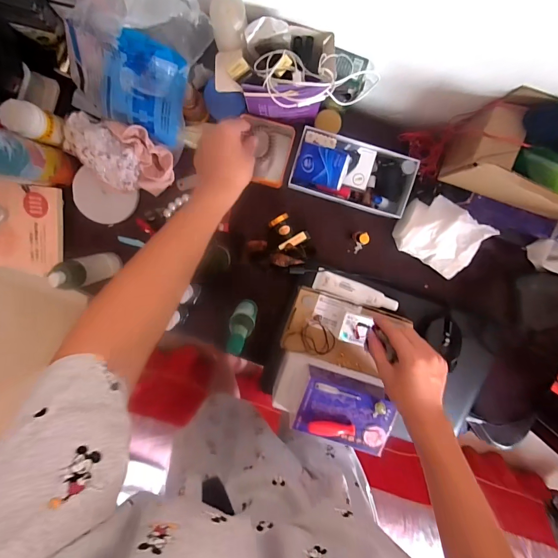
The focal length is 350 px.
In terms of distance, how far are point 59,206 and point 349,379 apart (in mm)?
563

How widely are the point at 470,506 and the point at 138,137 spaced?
62.7 centimetres

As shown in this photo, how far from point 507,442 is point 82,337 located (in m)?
0.78

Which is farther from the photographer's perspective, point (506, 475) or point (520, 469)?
point (520, 469)

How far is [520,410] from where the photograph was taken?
679 mm

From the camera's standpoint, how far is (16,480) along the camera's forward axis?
20.1 cm

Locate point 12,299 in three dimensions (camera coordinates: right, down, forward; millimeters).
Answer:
(-1345, 100, 1775)

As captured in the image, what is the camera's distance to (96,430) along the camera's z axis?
237mm

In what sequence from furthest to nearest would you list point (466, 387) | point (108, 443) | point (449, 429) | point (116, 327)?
point (466, 387)
point (449, 429)
point (116, 327)
point (108, 443)

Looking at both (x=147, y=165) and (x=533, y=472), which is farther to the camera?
(x=533, y=472)

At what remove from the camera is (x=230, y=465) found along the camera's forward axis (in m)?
0.57

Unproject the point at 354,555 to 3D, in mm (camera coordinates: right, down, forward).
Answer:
(67, 241, 317)

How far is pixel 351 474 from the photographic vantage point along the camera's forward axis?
0.58 metres

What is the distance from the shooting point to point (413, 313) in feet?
2.04

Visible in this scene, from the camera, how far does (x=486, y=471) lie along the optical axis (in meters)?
1.35

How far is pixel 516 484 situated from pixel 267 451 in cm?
120.4

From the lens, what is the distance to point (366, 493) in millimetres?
571

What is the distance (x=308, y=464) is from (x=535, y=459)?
1.38 m

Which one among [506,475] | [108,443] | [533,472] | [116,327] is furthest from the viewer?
[533,472]

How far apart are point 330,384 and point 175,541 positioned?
0.33 m

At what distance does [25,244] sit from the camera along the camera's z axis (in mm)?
607

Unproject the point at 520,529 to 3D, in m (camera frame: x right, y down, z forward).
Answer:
(0.752, 0.776, 1.122)

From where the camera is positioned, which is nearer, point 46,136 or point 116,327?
point 116,327
